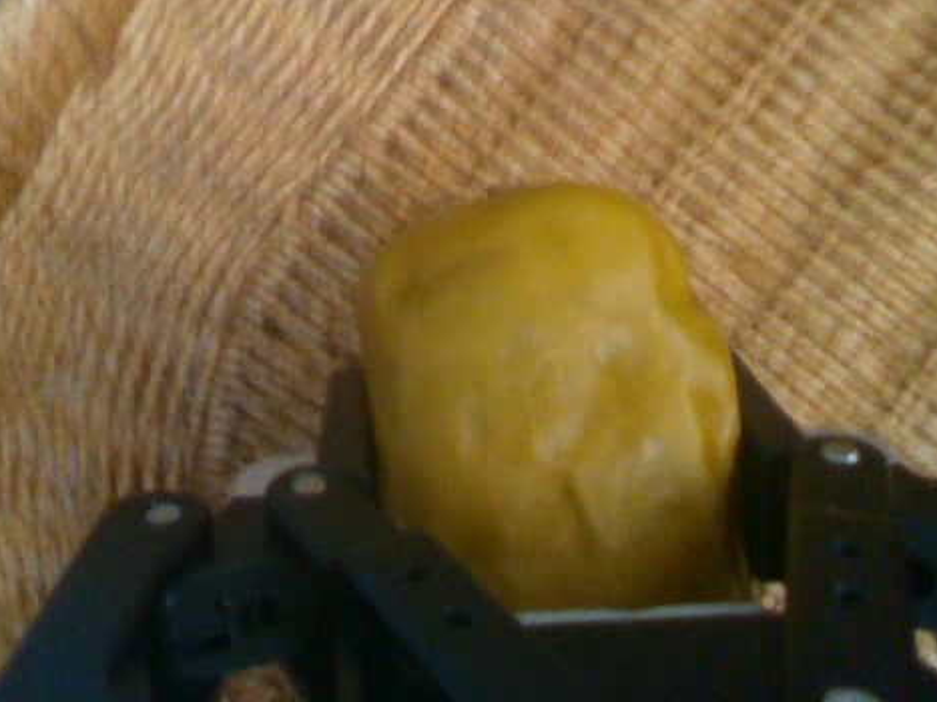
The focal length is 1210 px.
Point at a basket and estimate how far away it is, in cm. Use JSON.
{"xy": [71, 343], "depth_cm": 23.2}
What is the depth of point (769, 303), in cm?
23.5
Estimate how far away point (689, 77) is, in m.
0.246
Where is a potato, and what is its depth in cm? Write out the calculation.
Position in the image: (550, 390)
Opposite edges: (369, 412), (737, 384)
Span in the image = sqrt((737 - 369)^2 + (412 - 384)^2) = 369 px
True span: about 4.7 cm
Distance from the camera = focal length * true span / span in the image = 1210 * 4.7 / 369 = 15.4 cm
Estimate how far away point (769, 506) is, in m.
0.145
